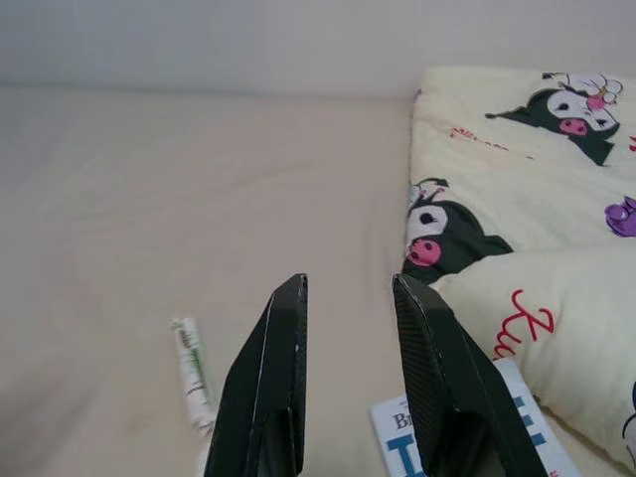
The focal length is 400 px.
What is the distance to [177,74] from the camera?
970mm

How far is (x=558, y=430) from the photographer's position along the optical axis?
0.378m

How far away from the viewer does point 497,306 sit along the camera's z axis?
1.305 feet

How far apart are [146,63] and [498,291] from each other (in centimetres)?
93.9

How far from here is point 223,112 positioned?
91.6cm

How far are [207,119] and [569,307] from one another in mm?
776

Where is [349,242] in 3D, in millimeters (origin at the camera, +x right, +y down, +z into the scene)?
(47, 15, 602)

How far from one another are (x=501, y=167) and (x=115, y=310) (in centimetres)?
60.6

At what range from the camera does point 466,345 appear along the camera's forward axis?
7.8 centimetres

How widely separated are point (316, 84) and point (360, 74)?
10.4cm

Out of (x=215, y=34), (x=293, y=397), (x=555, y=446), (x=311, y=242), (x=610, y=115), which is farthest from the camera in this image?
(x=215, y=34)

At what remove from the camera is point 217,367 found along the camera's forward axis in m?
0.458

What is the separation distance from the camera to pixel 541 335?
0.371 meters

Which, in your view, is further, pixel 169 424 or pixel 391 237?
pixel 391 237

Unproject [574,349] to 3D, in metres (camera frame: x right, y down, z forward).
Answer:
(0.226, 0.103, 0.353)

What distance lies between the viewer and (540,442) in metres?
0.347

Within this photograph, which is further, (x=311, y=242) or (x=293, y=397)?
(x=311, y=242)

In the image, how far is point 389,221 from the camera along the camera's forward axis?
0.635 metres

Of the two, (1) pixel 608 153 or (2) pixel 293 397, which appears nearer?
(2) pixel 293 397

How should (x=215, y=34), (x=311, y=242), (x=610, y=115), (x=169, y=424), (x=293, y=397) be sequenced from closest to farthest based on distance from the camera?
(x=293, y=397) → (x=169, y=424) → (x=311, y=242) → (x=610, y=115) → (x=215, y=34)

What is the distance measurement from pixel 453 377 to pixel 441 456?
0.016 meters

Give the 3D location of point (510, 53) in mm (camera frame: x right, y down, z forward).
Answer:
(400, -372, 834)

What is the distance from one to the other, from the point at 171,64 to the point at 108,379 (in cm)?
76.2
